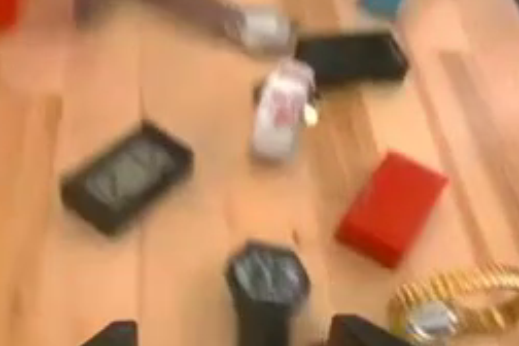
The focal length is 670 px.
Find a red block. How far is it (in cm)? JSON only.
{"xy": [388, 215], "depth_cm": 32.3}
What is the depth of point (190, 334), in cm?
29.0
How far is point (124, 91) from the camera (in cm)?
38.2
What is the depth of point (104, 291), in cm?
29.9
